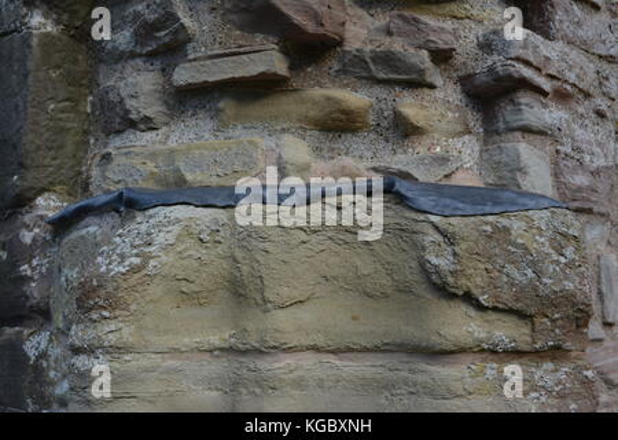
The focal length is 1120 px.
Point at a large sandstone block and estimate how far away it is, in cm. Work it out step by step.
Pixel: (320, 285)
Edge pixels: (61, 285), (584, 285)
Apparent span = 584 - 61 = 523 px
Real span ≈ 82.0 cm
Depth = focal length × real span / apparent span = 1120 × 82.0 / 523 = 175.6 cm
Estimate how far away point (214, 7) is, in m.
2.028
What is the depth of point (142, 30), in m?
2.072
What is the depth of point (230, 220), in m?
1.778
